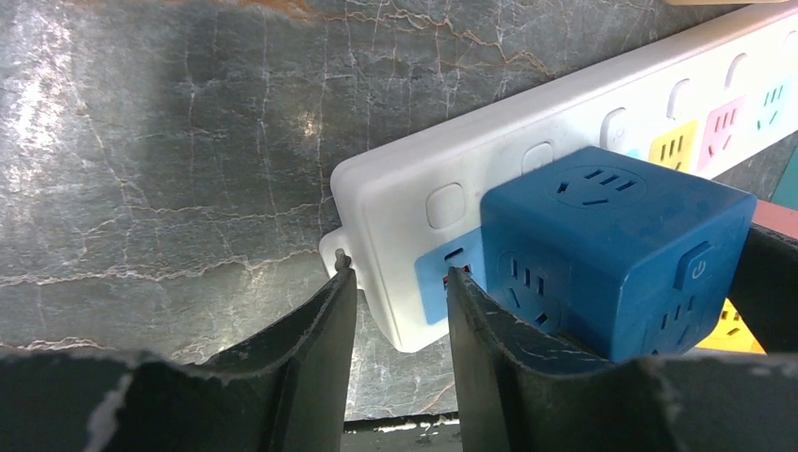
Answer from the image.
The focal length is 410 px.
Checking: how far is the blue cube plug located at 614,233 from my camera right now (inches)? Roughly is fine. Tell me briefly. About 4in from the camera.
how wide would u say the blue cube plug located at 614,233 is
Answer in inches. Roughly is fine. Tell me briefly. Looks like 3in.
